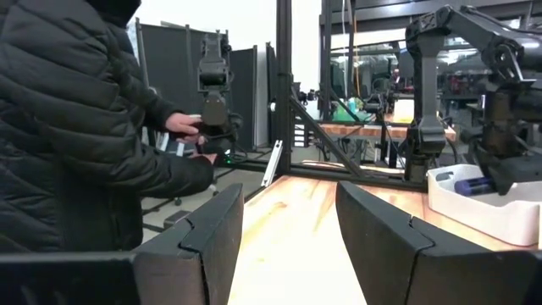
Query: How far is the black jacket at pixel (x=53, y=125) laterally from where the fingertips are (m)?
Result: 0.333 m to the left
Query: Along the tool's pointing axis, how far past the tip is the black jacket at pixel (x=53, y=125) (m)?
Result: 0.297 m
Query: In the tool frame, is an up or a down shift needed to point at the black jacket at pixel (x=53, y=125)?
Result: down
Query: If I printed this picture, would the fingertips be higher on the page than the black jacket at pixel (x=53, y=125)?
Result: no
